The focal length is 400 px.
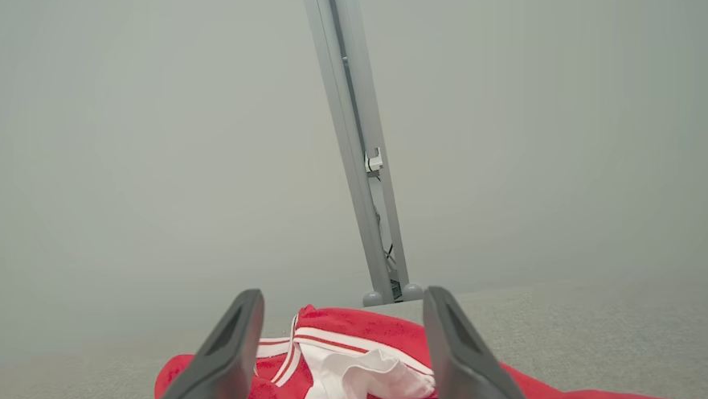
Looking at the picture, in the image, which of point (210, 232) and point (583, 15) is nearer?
point (583, 15)

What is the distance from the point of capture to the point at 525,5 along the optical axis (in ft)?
1.85

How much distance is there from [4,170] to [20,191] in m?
0.04

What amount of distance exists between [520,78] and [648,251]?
13.81 inches

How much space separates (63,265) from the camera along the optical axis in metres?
0.73

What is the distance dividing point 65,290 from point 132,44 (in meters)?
0.50

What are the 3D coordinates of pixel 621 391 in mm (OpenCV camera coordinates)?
(174, 124, 251)

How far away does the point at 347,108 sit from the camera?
25.05 inches

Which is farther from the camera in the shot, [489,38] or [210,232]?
[210,232]

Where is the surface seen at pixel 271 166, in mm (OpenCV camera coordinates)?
(-138, -54, 663)

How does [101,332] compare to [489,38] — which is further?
[101,332]

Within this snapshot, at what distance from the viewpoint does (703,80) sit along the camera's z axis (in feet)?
1.83

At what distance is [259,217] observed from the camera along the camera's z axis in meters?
0.69

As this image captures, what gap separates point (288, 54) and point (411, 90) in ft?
0.63

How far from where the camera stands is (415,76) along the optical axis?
1.999 feet

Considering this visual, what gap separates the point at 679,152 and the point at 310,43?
0.56 meters

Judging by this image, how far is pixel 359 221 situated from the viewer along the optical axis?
68.5 centimetres

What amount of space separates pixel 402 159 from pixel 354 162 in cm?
7.6

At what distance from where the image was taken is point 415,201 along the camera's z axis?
2.193 ft

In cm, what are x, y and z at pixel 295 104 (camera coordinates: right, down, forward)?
(-9.3, -14.8, 63.4)

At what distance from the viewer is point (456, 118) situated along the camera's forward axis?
620mm
